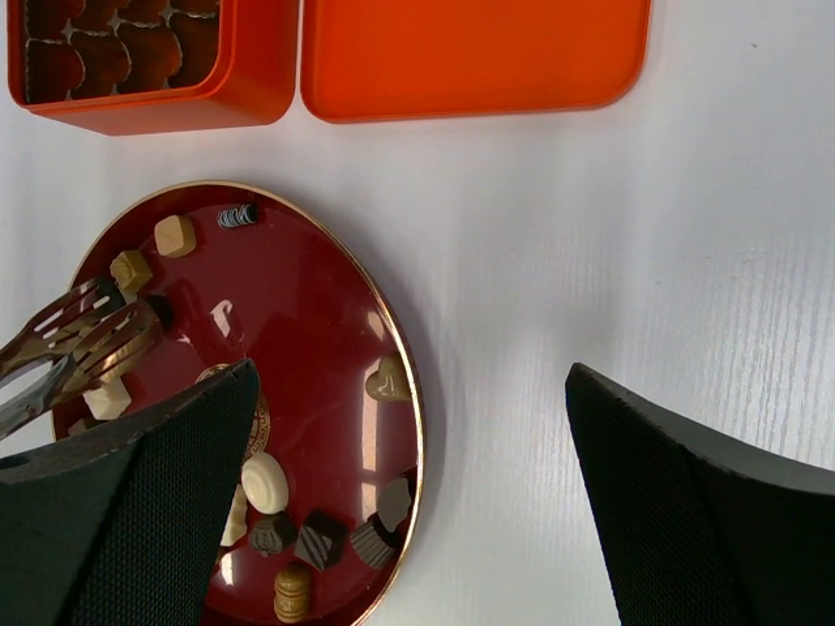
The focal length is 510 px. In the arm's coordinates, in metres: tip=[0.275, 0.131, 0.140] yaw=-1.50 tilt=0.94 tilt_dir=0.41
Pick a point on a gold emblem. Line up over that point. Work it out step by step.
Gold emblem: at (258, 446)
Spot straight below the gripper: (514, 345)
Error right in the picture: about -0.164 m
Error up in the picture: about -0.072 m
Picture right, in the arm's axes = (cos(yaw), sin(yaw)) = (cos(-1.50), sin(-1.50)) = (0.071, -0.997)
Picture up, in the arm's axes = (-sin(yaw), cos(yaw)) = (0.997, 0.071)
Move = error right * picture right + error up * picture up = -0.164 * (0.071, -0.997) + (-0.072) * (0.997, 0.071) = (-0.083, 0.158) m
Target = tip + move = (0.275, 0.131) + (-0.083, 0.158) = (0.192, 0.289) m
Length of the move = sqrt((-0.083)^2 + 0.158^2) = 0.178 m
Lined up to begin with (within 0.02 m)? 0.178 >= 0.02, so no
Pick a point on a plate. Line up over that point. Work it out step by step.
Plate: at (270, 290)
Spot straight below the gripper: (514, 345)
Error right in the picture: about -0.153 m
Error up in the picture: about 0.029 m
Picture right, in the arm's axes = (cos(yaw), sin(yaw)) = (cos(-1.50), sin(-1.50)) = (0.071, -0.997)
Picture up, in the arm's axes = (-sin(yaw), cos(yaw)) = (0.997, 0.071)
Move = error right * picture right + error up * picture up = -0.153 * (0.071, -0.997) + 0.029 * (0.997, 0.071) = (0.018, 0.155) m
Target = tip + move = (0.275, 0.131) + (0.018, 0.155) = (0.293, 0.286) m
Length of the move = sqrt(0.018^2 + 0.155^2) = 0.156 m
Lined up to begin with (within 0.02 m)? 0.156 >= 0.02, so no
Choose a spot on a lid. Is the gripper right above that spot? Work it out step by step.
Lid: at (381, 59)
Spot straight below the gripper: (514, 345)
Error right in the picture: about -0.075 m
Error up in the picture: about 0.158 m
Picture right, in the arm's axes = (cos(yaw), sin(yaw)) = (cos(-1.50), sin(-1.50)) = (0.071, -0.997)
Picture up, in the arm's axes = (-sin(yaw), cos(yaw)) = (0.997, 0.071)
Move = error right * picture right + error up * picture up = -0.075 * (0.071, -0.997) + 0.158 * (0.997, 0.071) = (0.152, 0.086) m
Target = tip + move = (0.275, 0.131) + (0.152, 0.086) = (0.427, 0.217) m
Length of the move = sqrt(0.152^2 + 0.086^2) = 0.175 m
Lined up (within 0.02 m)? 0.175 >= 0.02, so no
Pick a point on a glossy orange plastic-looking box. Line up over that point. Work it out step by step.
Glossy orange plastic-looking box: at (248, 90)
Spot straight below the gripper: (514, 345)
Error right in the picture: about -0.141 m
Error up in the picture: about 0.139 m
Picture right, in the arm's axes = (cos(yaw), sin(yaw)) = (cos(-1.50), sin(-1.50)) = (0.071, -0.997)
Picture up, in the arm's axes = (-sin(yaw), cos(yaw)) = (0.997, 0.071)
Move = error right * picture right + error up * picture up = -0.141 * (0.071, -0.997) + 0.139 * (0.997, 0.071) = (0.129, 0.150) m
Target = tip + move = (0.275, 0.131) + (0.129, 0.150) = (0.404, 0.281) m
Length of the move = sqrt(0.129^2 + 0.150^2) = 0.198 m
Lined up to begin with (within 0.02 m)? 0.198 >= 0.02, so no
